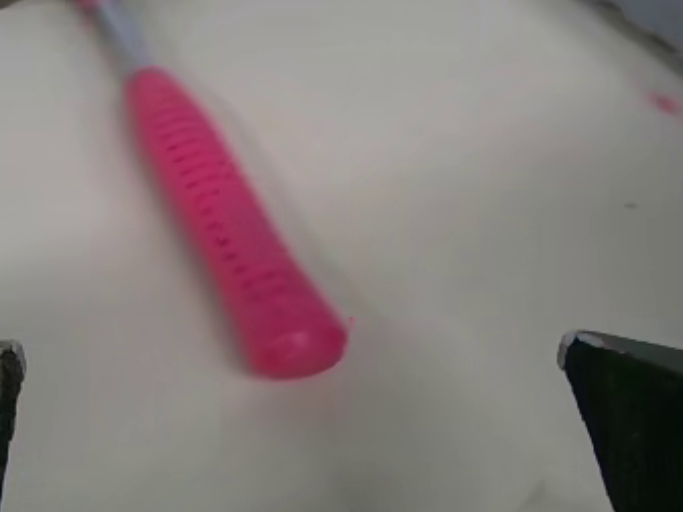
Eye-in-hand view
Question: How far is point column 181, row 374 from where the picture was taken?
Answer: 16 centimeters

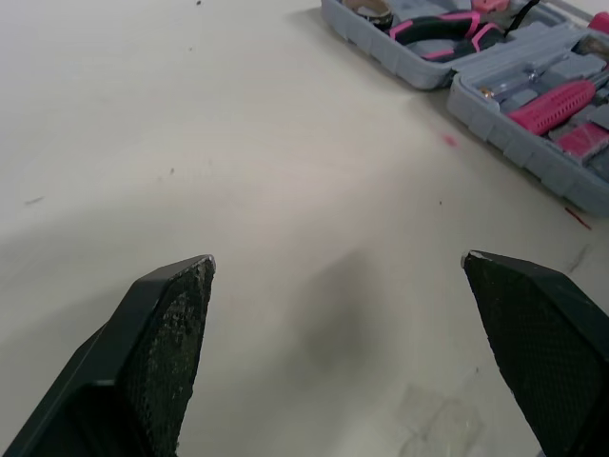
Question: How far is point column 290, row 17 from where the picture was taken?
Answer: 28 centimeters

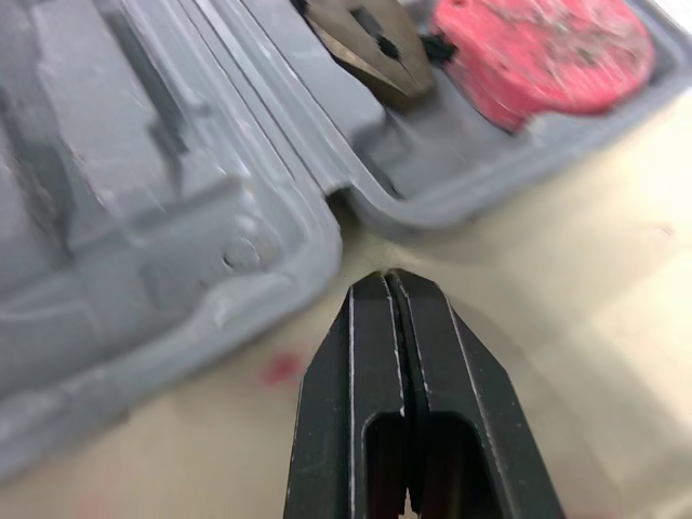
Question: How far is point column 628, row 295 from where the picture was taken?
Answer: 12 centimeters

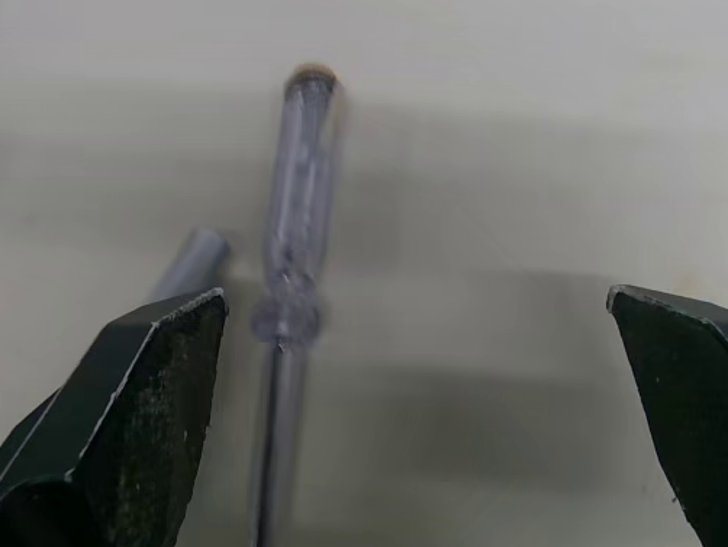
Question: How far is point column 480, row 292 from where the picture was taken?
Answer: 11 centimeters

